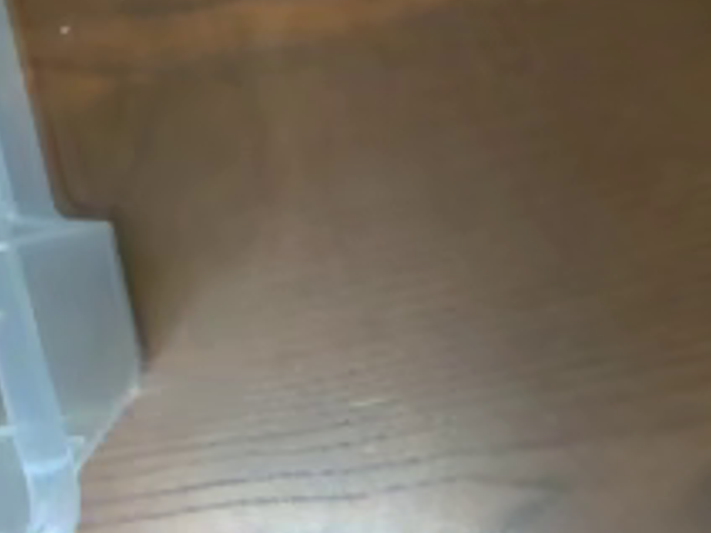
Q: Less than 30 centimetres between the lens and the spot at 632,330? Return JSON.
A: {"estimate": false}
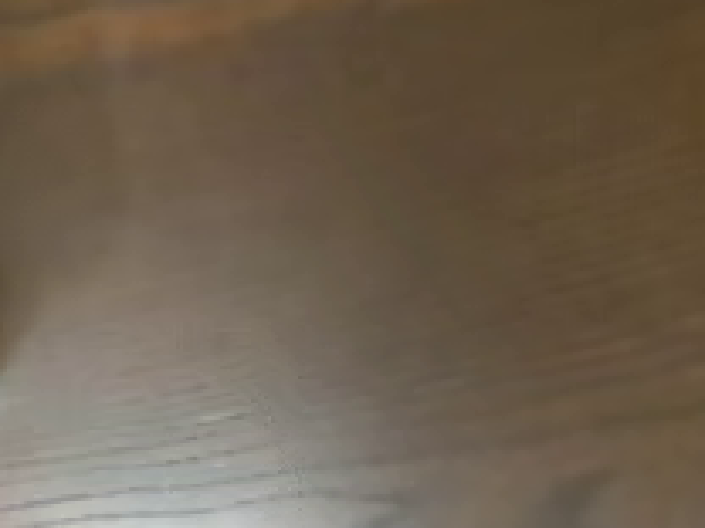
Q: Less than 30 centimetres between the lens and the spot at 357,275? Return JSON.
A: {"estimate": false}
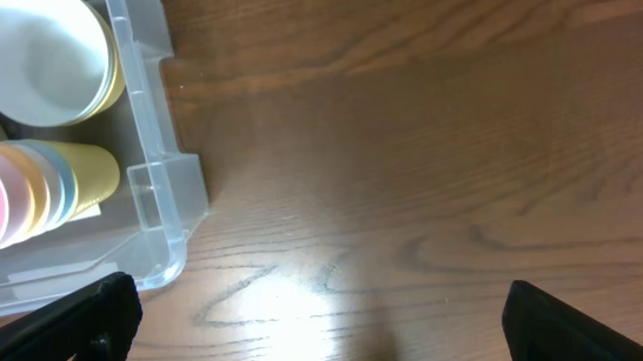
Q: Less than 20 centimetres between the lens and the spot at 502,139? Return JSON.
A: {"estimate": false}
